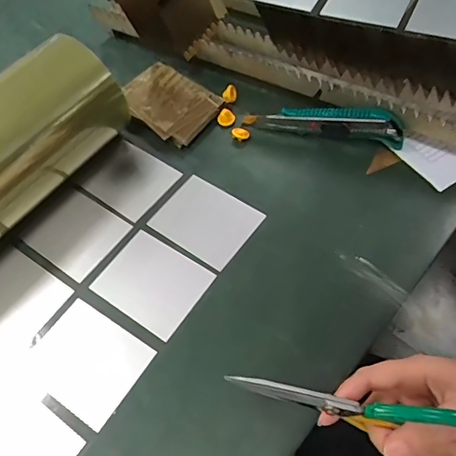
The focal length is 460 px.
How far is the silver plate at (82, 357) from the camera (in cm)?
41.7
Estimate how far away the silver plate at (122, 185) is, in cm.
52.4
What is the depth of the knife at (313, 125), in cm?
51.1
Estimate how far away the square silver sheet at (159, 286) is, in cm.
45.6
